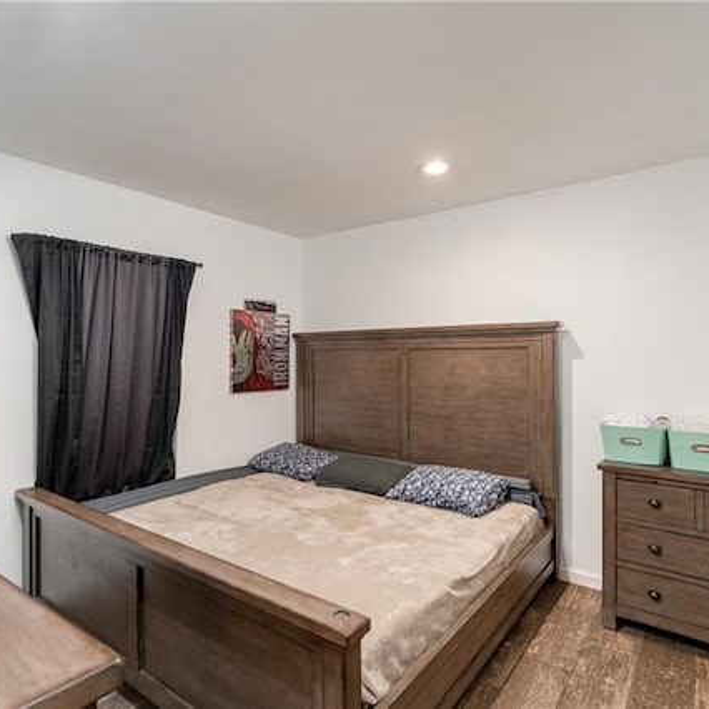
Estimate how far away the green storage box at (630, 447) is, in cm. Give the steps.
Opposite edges: (601, 443), (668, 446)
True size ≈ 34.0 cm
Size in pixels = √((668 − 601)² + (446 − 443)²) = 67 px
Focal length ≈ 490 px
Depth = focal length × true size ÷ size in pixels = 490 × 34.0 ÷ 67 = 248.7 cm
